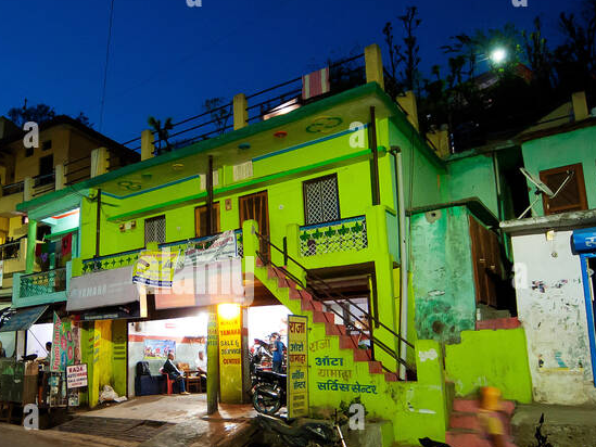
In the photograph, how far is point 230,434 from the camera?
10.1 meters

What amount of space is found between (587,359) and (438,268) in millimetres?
4607

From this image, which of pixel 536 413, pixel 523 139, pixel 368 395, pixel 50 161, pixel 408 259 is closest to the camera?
pixel 536 413

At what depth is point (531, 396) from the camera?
950cm

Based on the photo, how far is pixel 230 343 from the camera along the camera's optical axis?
15345 millimetres

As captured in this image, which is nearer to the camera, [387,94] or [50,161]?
[387,94]

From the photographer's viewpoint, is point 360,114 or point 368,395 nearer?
point 368,395

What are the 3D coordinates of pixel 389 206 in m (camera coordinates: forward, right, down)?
(14.41, 2.21, -0.30)

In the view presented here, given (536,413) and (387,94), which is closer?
(536,413)

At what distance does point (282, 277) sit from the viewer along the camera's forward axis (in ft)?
41.4

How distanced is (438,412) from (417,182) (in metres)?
8.27

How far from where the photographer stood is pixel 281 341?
17112mm

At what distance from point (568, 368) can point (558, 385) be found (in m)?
0.34

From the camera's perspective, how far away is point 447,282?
13330 millimetres

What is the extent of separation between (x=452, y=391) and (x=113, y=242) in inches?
523

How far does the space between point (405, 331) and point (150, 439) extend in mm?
7032

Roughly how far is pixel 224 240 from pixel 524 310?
7.40 m

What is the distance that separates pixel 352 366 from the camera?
10447mm

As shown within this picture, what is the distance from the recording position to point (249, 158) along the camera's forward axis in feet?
55.6

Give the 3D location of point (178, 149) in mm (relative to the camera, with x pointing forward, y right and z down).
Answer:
(16963, -4097, -2387)

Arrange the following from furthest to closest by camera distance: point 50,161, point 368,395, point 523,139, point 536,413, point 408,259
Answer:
point 50,161 → point 523,139 → point 408,259 → point 368,395 → point 536,413

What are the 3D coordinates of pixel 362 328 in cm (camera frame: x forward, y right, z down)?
(1417, 164, 295)

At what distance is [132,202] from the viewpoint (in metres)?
18.7
